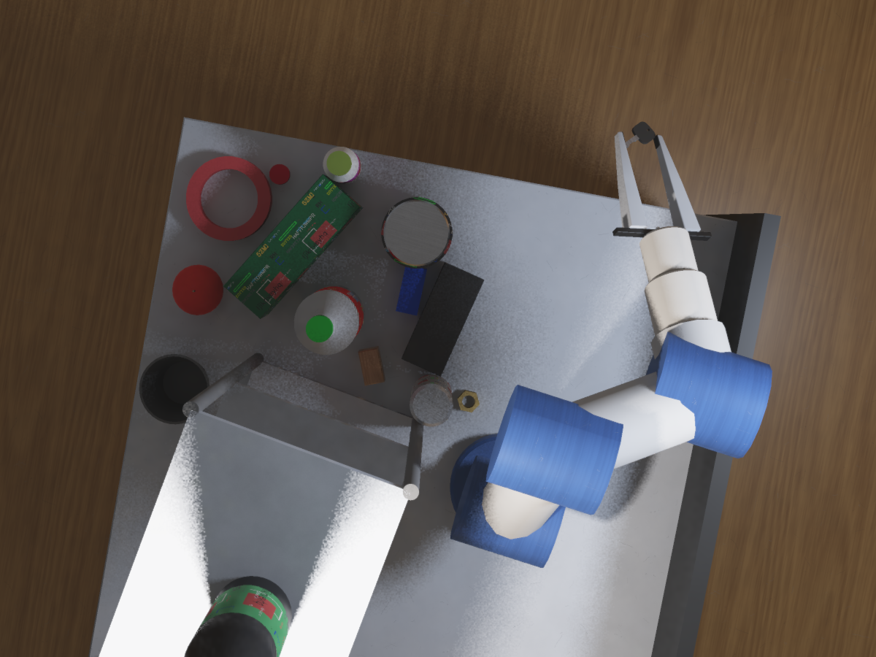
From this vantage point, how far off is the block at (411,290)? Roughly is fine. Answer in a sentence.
It's roughly 2.1 m from the lens.
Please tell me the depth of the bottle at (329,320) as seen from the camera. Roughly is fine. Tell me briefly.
Roughly 1.9 m.
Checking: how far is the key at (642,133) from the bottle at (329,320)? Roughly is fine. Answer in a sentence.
That's roughly 0.4 m.
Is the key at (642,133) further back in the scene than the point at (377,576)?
yes
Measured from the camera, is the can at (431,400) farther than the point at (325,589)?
yes
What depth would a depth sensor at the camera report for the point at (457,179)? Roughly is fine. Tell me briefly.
About 2.2 m.
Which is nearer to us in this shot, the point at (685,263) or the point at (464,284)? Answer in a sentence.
The point at (685,263) is closer.
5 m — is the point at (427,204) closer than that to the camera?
yes
